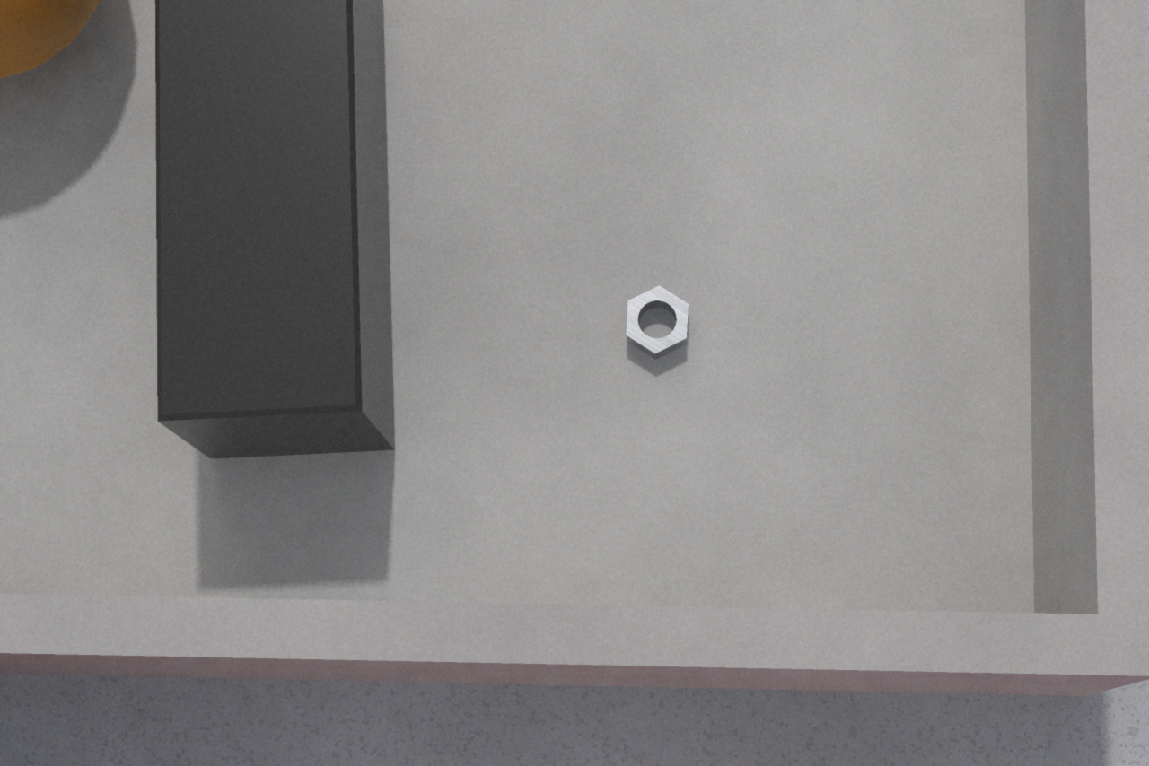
From where this photo was taken, how far away is the nut at x=647, y=303?
46.9 centimetres

The block at x=273, y=227 — depth?
43.0 centimetres

How much distance separates the camera from point x=283, y=265?
42.9 centimetres

what is distance of point x=477, y=492 to the camera
46.9 centimetres

How far is it from point x=634, y=501 over to the block at x=273, y=227?
9.8 centimetres

Does point x=213, y=3 lie beyond 20 centimetres of the camera? Write 1 for yes and 0 for no.
1

Roughly how far is point x=820, y=429 from the nut at x=647, y=303 in the actual scene?
4.5 centimetres

